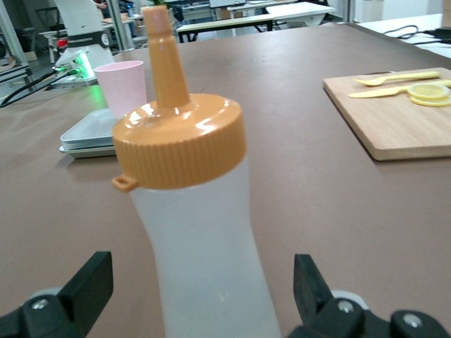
wrist cam says up or down from the tool axis for the bottle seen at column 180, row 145? up
wrist cam says up or down from the tool axis for the pink cup? up
Is the tool tip left of the pink cup? (yes/no) no
Relative to my fingertips, how far to the side is the bottle? (in mm) Roughly is fine. 4 mm to the left
